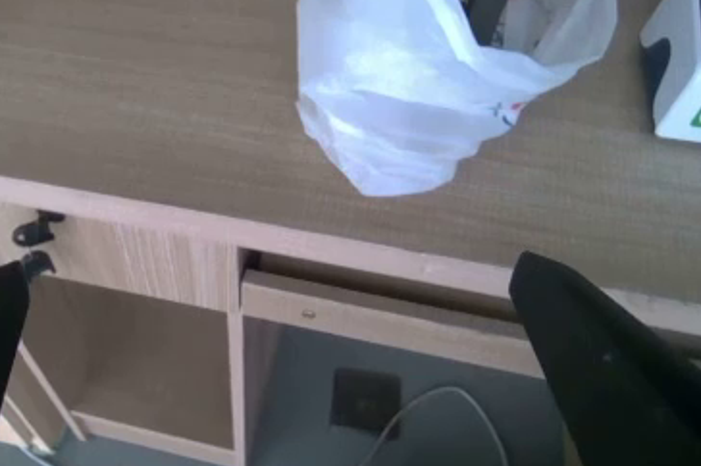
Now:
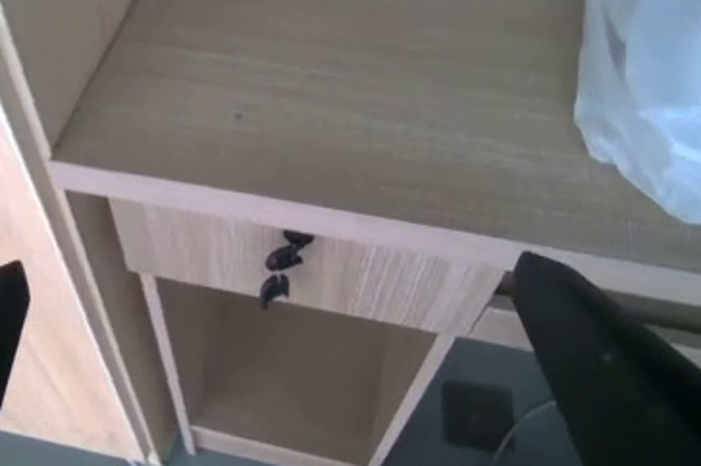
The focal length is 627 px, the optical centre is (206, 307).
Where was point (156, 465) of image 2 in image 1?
[46, 450]
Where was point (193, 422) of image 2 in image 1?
[73, 409]
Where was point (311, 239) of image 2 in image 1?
[62, 218]
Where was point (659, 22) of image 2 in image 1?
[317, 4]
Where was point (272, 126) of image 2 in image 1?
[20, 109]
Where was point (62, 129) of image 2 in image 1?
out of view
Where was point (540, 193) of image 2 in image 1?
[253, 169]
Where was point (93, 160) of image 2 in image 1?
out of view
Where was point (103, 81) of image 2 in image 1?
out of view
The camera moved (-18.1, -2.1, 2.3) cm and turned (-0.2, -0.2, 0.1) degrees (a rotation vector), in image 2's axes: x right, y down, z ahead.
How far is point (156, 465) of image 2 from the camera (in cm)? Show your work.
Same point in image 1: (46, 450)
Lens distortion: small
Corrected for the turn = (46, 450) rotated by (0.2, 0.2, -0.1) degrees = (49, 448)
Disparity in x = 49 - 156 = -107 px
Pixels from centre = 49 - 206 = -157 px
Depth = (focal length * move right - pixels from centre * move ahead) / disparity = (627 * (-18.1) - (-157) * 2.3) / (-107) = (-11348.7 - (-361.1)) / (-107) = -10987.6 / (-107) = 102.7 cm
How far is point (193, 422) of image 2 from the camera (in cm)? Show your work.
Same point in image 1: (73, 409)
Lens distortion: small
Corrected for the turn = (73, 409) rotated by (0.2, 0.2, -0.1) degrees = (76, 407)
Disparity in x = 76 - 193 = -117 px
Pixels from centre = 76 - 206 = -130 px
Depth = (focal length * move right - pixels from centre * move ahead) / disparity = (627 * (-18.1) - (-130) * 2.3) / (-117) = (-11348.7 - (-299)) / (-117) = -11049.7 / (-117) = 94.4 cm
